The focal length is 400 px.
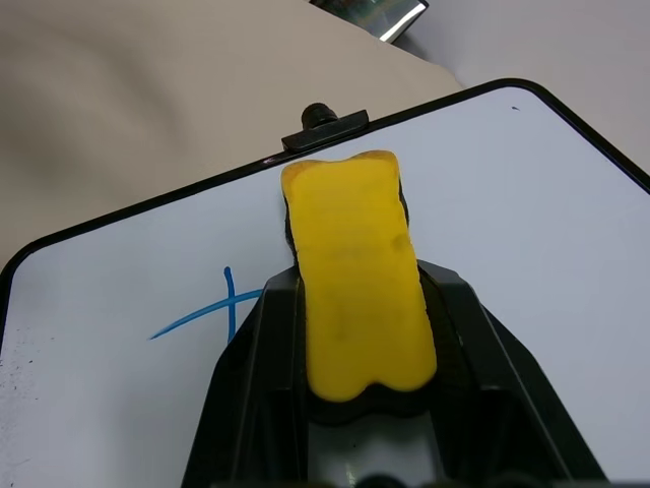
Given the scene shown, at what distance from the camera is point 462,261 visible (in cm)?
11.1

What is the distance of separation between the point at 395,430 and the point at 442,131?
0.096 metres

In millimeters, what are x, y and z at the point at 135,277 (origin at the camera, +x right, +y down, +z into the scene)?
(-57, 10, 123)

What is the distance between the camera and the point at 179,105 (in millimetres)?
290

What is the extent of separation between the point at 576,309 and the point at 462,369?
0.053 m

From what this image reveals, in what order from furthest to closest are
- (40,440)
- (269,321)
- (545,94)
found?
(545,94), (40,440), (269,321)

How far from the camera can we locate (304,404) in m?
0.065

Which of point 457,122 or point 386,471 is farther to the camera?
point 457,122

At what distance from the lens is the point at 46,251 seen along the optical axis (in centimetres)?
13.2

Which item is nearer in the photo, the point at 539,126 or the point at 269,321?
the point at 269,321

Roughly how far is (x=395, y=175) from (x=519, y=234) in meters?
0.041

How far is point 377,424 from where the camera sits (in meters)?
0.086

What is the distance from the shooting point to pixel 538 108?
0.137 m

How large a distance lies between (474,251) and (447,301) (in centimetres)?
4.1

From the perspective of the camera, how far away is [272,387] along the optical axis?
0.062 metres

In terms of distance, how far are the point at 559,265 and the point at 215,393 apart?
9.3 centimetres

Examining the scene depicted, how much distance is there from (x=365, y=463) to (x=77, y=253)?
10.9 centimetres

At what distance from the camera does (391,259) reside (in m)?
0.087

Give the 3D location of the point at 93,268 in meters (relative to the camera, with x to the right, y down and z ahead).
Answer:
(-0.072, 0.008, 0.127)

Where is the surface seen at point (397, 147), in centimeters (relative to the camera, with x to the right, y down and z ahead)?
(2.6, -3.2, 13.4)

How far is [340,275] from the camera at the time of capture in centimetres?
8.7

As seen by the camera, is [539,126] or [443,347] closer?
[443,347]

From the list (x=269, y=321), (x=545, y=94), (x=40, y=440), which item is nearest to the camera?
(x=269, y=321)
